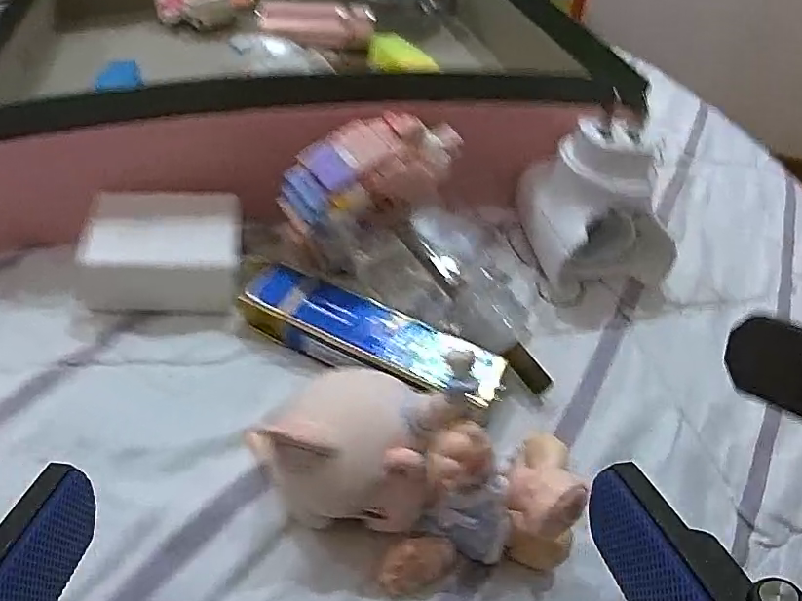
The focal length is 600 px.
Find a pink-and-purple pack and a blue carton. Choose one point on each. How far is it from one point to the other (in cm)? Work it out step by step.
Pink-and-purple pack: at (362, 162), depth: about 17.2 cm
Blue carton: at (371, 337), depth: about 17.0 cm
Difference across the image: about 5.1 cm
Depth difference = 17.2 - 17.0 = 0.2 cm
Straight-line distance = sqrt(difference across the image^2 + depth difference^2) = sqrt(5.1^2 + 0.2^2) = 5.1 cm
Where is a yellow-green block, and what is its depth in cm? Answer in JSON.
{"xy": [401, 52], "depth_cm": 28.5}
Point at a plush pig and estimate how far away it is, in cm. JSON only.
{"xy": [352, 464], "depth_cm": 12.3}
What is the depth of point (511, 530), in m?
0.128
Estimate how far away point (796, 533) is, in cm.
13.5
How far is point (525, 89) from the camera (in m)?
0.201
